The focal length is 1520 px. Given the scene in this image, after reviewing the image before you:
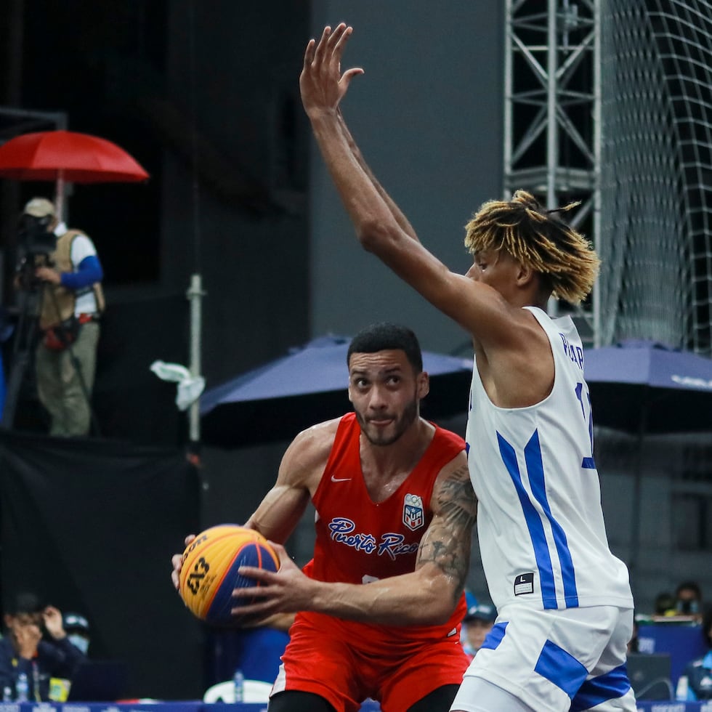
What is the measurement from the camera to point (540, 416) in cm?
455

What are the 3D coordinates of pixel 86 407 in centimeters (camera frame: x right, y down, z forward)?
(-187, 35, 1050)

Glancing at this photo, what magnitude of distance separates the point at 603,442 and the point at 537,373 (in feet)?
30.2

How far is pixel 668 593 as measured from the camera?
13125 mm

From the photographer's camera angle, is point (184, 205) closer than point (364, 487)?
No

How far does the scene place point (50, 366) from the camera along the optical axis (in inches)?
411

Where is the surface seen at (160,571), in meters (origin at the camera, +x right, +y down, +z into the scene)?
(-1.32, 1.45, 10.22)

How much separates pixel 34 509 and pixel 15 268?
275 cm

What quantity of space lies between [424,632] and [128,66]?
332 inches

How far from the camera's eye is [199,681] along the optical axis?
10352 mm

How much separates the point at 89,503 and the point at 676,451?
22.5 ft

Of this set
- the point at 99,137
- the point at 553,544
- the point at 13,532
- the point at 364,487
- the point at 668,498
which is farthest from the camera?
the point at 668,498

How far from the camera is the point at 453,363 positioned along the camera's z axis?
1027 centimetres

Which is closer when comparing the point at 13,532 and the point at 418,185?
the point at 13,532

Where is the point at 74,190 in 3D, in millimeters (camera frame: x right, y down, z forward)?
(-2479, -1456, 13352)

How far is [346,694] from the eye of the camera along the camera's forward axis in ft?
17.6

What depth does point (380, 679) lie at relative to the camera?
5.46 m

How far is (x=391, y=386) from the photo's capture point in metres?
5.20

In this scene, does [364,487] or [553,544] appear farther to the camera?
[364,487]

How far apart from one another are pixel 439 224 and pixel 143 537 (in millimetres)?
4197

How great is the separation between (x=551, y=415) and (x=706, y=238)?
33.2 ft

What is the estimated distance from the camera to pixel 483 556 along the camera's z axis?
4723 millimetres

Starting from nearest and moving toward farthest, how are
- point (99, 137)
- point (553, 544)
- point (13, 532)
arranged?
point (553, 544)
point (13, 532)
point (99, 137)
